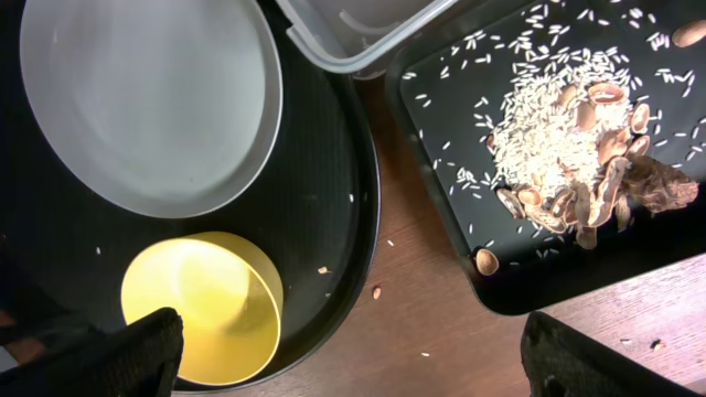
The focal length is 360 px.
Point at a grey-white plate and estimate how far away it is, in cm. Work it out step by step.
Location: (152, 73)
Edge pixels: (32, 109), (280, 109)
Size in the image = 280 - 32 = 248 px
Real size ≈ 18.1 cm
Distance = focal length · real size / size in the image = 360 · 18.1 / 248 = 26.3 cm
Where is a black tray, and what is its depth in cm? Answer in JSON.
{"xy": [663, 240], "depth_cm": 23.3}
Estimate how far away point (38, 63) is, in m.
0.250
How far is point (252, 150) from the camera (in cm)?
26.5
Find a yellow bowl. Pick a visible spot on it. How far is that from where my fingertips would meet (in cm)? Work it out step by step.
Where the fingertips would meet: pixel (349, 328), depth ≈ 9.5 cm
Yellow bowl: pixel (204, 274), depth ≈ 30.0 cm
Forward = object depth - fingertip depth = 30.0 - 9.5 = 20.5 cm
Right of the fingertips ≈ -12.2 cm
Down from the fingertips ≈ 3.0 cm
Straight-line distance = √(forward² + right² + down²) = √(20.5² + (-12.2)² + 3.0²) = 24.0 cm
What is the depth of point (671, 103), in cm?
22.5
